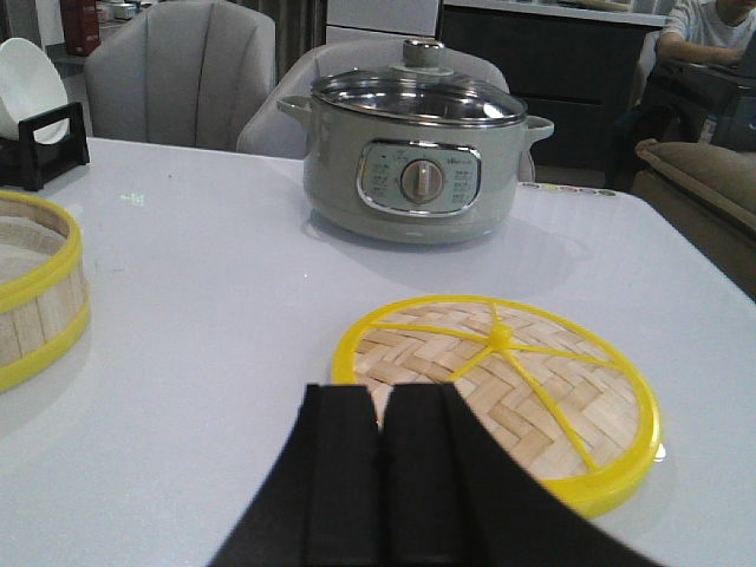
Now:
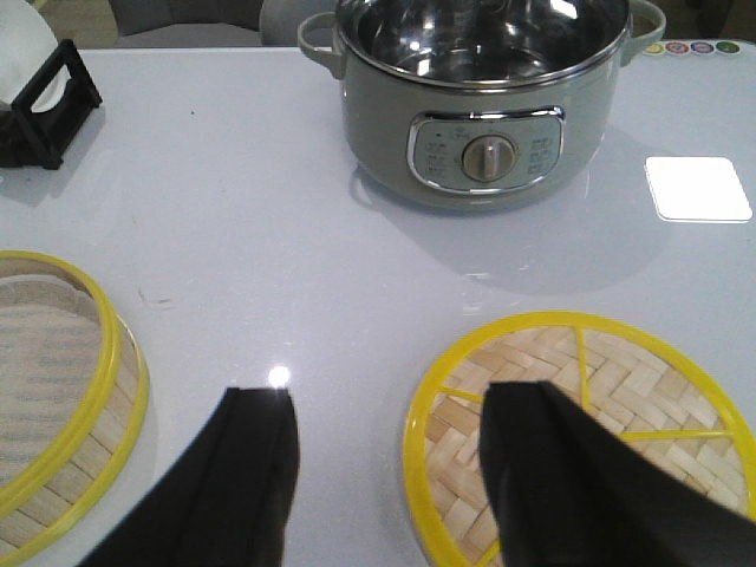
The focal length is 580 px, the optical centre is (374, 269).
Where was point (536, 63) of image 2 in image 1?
hidden
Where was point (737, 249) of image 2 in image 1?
[622, 289]
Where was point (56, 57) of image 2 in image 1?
[64, 108]
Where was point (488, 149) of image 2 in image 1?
[422, 171]
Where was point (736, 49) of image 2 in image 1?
[613, 194]
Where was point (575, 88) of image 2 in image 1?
[487, 136]
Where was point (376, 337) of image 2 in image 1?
[315, 308]
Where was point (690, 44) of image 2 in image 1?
[579, 188]
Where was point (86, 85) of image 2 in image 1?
[81, 144]
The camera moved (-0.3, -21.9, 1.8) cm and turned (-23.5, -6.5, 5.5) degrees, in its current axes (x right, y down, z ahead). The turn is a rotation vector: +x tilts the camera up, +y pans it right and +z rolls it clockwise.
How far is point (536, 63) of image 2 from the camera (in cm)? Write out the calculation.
Same point in image 1: hidden, so can't triangulate
Depth ~ 55.8 cm
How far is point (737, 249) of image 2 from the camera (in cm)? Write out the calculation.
Same point in image 1: (622, 289)
Lens distortion: small
Without the rotation = (622, 289) rotated by (23.5, 6.5, -5.5) degrees = (719, 1)
Disparity in y = 1 - 249 = -248 px
Pixels from centre = 1 - 269 = -268 px
Depth = (focal length * move down - pixels from centre * move ahead) / disparity = (580 * (-21.9) - (-268) * 1.8) / (-248) = (-12702 - (-482.4)) / (-248) = -12219.6 / (-248) = 49.3 cm
